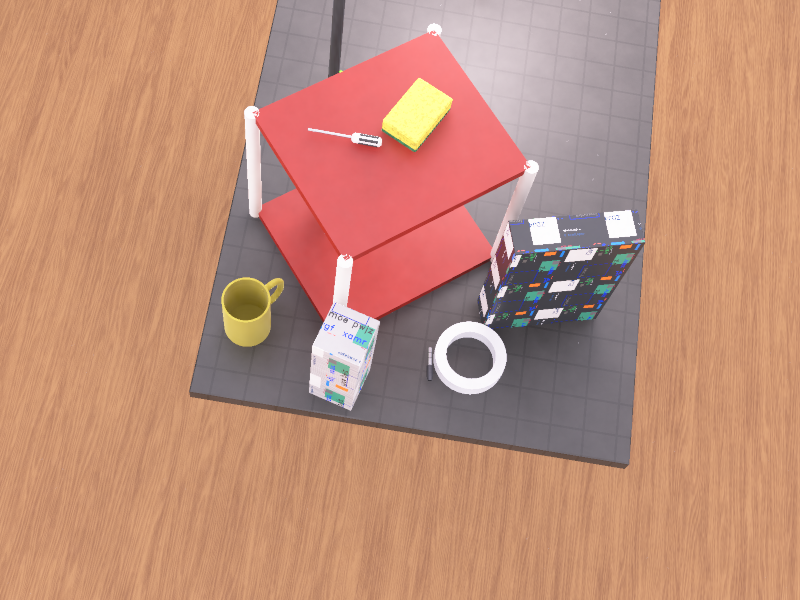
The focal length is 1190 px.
How far is the mug at <249, 306> from where the picture was taken in feet? Format: JSON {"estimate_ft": 6.0}
How far is the spot at pixel <394, 381> from where the picture was taken in feet? Format: JSON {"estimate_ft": 5.9}
How far is the spot at pixel <481, 66> from where the picture was taken in feet? Format: JSON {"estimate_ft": 6.7}
How far is the box at <558, 268> from where the picture was taken in feet? Format: JSON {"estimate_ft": 5.5}
How far is the spot at pixel <257, 137> from where the picture was taken in feet? Format: JSON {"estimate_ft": 5.5}
How far is the spot at pixel <597, 494> from where the picture was taken in feet? Format: JSON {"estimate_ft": 8.8}
The spot at pixel <597, 494> from the mug at <249, 306>, distance in feet? Format: JSON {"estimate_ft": 3.8}
